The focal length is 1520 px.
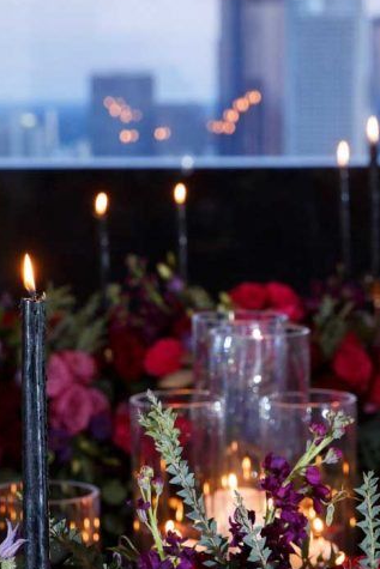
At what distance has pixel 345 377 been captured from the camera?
81.8 inches

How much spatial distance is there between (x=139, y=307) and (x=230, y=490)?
2.90ft

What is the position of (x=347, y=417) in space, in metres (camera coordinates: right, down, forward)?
(0.12, 0.10, 1.16)

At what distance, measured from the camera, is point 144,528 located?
4.20 feet

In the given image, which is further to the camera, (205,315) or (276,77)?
(276,77)

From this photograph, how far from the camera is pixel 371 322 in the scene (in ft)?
7.40

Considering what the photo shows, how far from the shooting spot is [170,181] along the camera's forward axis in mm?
4504

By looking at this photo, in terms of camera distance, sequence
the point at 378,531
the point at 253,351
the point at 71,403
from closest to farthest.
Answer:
the point at 378,531 < the point at 253,351 < the point at 71,403

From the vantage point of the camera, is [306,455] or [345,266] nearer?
[306,455]

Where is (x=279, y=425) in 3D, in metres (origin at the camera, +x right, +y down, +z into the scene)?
(0.08, 0.13, 1.41)

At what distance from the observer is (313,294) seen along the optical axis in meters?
2.35

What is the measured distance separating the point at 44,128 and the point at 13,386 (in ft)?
8.21

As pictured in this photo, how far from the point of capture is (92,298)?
7.80 feet

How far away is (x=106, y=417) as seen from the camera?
2.07 meters

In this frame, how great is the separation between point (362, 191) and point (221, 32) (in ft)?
2.05

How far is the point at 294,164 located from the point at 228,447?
10.2 feet

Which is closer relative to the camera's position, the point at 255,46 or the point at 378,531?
the point at 378,531

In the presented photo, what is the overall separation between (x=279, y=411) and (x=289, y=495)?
0.87ft

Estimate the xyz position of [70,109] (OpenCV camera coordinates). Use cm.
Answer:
(-35, -51, 454)

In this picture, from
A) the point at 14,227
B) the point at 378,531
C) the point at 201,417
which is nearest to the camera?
the point at 378,531

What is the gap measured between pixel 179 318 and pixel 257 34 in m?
2.45

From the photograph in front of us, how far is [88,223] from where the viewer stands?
14.9ft

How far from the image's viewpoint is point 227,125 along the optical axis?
4.54 metres
